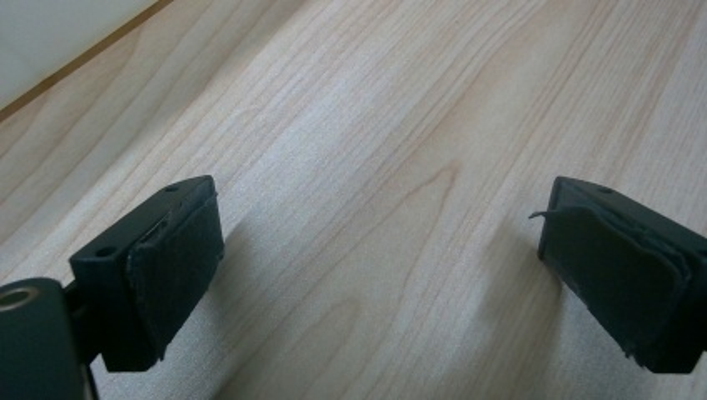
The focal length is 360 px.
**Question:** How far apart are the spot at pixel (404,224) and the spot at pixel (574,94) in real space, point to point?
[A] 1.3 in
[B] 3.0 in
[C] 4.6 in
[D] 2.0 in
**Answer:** [B] 3.0 in

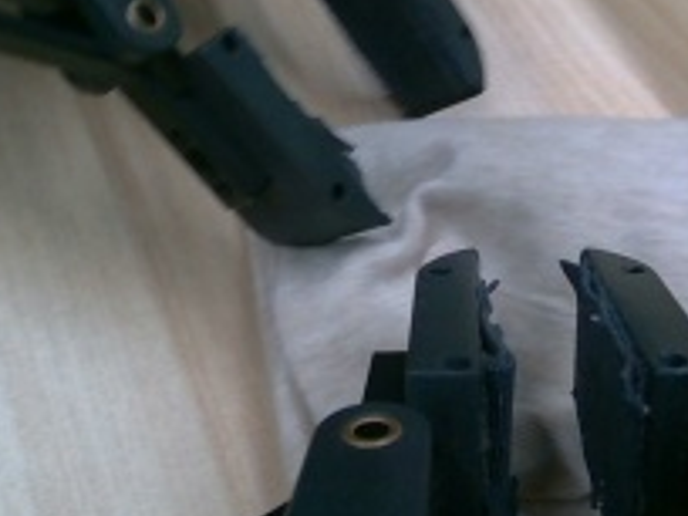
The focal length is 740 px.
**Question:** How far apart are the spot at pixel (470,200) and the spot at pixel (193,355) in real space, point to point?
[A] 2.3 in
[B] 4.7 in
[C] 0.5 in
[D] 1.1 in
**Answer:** [A] 2.3 in

